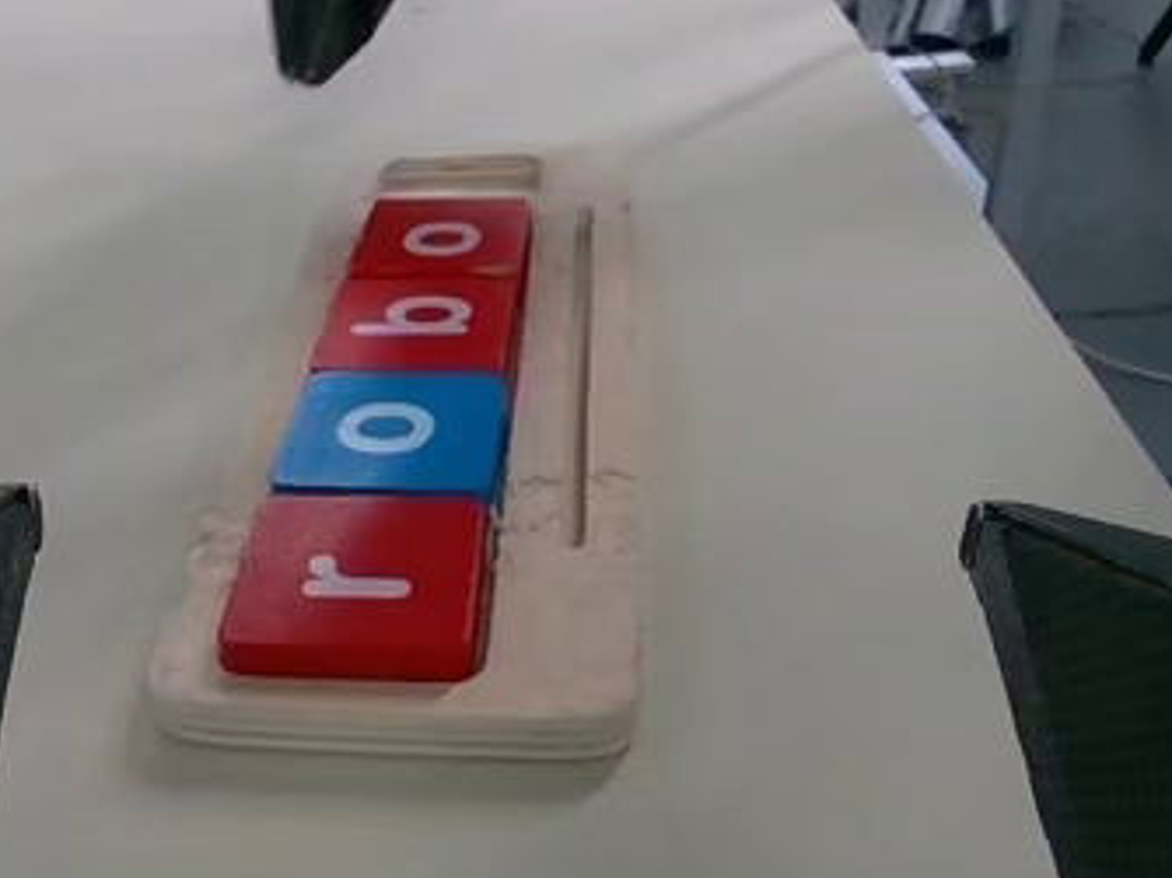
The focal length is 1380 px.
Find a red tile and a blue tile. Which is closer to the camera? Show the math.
Red tile: at (355, 585), depth ≈ 17.3 cm
Blue tile: at (372, 432), depth ≈ 20.3 cm
Comparison: 17.3 < 20.3
Closer to the camera: red tile
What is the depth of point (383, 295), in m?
0.240
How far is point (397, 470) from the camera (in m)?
0.193
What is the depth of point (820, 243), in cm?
26.6
